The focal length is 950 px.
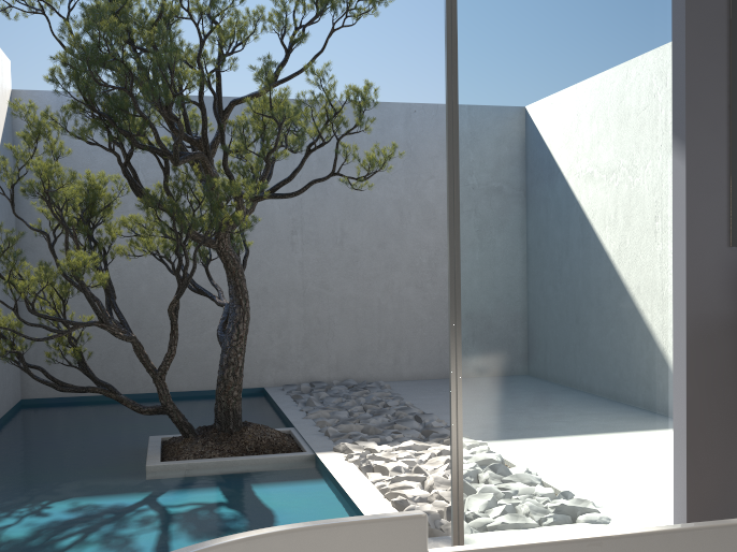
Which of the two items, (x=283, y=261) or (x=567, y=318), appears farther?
(x=283, y=261)

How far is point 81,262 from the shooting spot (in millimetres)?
5412

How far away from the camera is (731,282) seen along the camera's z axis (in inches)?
140

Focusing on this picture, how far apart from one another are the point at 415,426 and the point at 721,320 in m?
3.41

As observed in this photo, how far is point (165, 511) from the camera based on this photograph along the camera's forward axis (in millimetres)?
4780

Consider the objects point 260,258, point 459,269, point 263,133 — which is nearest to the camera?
point 459,269

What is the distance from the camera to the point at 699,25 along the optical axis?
3.51 metres

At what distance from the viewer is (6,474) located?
578 cm

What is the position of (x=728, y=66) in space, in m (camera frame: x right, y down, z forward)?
(1.37, -0.80, 3.54)

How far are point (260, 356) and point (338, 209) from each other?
1597 mm

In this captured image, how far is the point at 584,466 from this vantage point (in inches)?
140

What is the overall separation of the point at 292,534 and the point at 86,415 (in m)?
6.81

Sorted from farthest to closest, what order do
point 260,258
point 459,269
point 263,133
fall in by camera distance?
point 260,258 > point 263,133 > point 459,269

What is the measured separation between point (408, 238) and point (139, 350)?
3.95 meters

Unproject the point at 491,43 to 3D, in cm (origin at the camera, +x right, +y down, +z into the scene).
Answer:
(45, -85, 347)

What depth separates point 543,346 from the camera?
3518mm

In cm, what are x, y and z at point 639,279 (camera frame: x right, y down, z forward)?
(104, 1, 360)

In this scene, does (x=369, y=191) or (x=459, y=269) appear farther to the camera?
(x=369, y=191)

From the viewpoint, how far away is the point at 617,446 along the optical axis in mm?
3583

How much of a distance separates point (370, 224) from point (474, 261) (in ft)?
19.5

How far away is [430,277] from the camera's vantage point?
950cm

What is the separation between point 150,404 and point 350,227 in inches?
98.6

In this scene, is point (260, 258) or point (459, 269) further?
point (260, 258)
